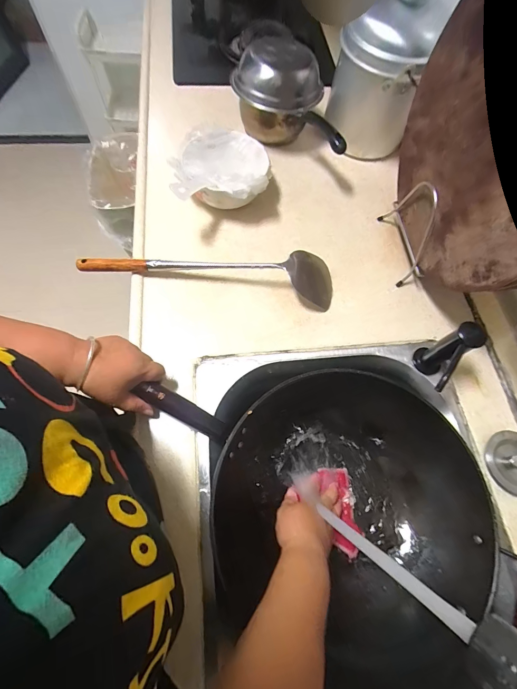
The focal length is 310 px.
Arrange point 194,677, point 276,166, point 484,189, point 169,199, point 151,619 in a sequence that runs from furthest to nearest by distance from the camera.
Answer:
point 276,166
point 169,199
point 484,189
point 194,677
point 151,619

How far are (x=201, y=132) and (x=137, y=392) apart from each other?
1.659ft

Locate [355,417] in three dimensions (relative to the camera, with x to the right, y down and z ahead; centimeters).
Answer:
(15.7, 11.9, 50.7)

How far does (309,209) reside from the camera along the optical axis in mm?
624

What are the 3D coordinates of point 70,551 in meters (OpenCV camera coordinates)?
(-0.104, 0.114, 0.172)

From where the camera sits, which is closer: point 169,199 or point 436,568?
point 436,568

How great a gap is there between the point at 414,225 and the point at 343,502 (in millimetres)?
486

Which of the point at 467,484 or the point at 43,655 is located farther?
the point at 467,484

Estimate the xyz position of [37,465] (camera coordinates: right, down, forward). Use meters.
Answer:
(-0.135, 0.074, 0.191)

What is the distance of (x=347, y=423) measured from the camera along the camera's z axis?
515mm

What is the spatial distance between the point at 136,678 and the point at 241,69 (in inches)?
34.16

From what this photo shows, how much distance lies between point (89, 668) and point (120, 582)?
0.037 metres

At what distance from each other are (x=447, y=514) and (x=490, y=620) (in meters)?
0.239

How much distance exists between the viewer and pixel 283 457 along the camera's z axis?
0.503 metres

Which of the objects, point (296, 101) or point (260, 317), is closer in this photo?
point (260, 317)

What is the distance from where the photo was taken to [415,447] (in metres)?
0.489

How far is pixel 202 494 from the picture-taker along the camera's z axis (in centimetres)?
40.8

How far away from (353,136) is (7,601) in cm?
84.5

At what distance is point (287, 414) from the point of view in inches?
19.48

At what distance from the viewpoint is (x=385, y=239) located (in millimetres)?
609

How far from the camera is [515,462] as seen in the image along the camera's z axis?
449 mm

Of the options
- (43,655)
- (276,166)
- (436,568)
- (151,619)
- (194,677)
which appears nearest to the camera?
(43,655)

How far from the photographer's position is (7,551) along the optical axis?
0.156m
